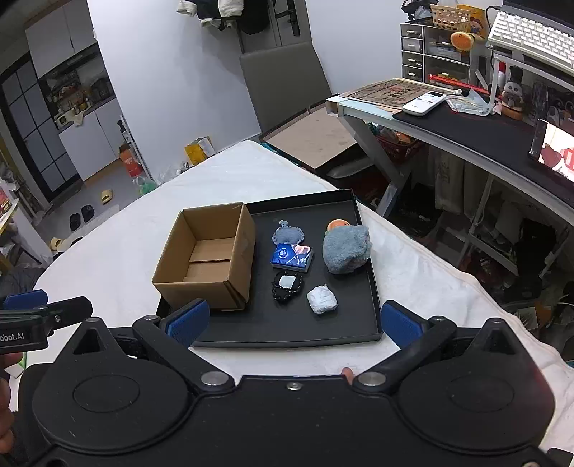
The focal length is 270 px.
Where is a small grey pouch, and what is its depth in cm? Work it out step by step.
Position in the image: (288, 234)
Edges: (275, 230), (301, 242)
Size in pixels = √((301 - 275)² + (242 - 230)²) = 29 px
Actual size ≈ 6.2 cm
Distance from the camera = focal length × actual size / size in pixels = 270 × 6.2 / 29 = 57.7 cm
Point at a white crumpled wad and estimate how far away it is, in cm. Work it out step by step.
Position in the image: (322, 299)
Edges: (317, 286), (326, 312)
Size in pixels = √((326 - 317)² + (312 - 286)²) = 28 px
Actual size ≈ 4.7 cm
Distance from the camera = focal length × actual size / size in pixels = 270 × 4.7 / 28 = 45.3 cm
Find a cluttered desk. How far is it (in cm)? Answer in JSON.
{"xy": [466, 119], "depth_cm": 40.5}
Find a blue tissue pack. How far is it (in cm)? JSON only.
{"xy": [291, 257], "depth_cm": 51.3}
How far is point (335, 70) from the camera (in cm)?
100.6
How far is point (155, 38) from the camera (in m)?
1.143
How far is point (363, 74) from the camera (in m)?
0.906
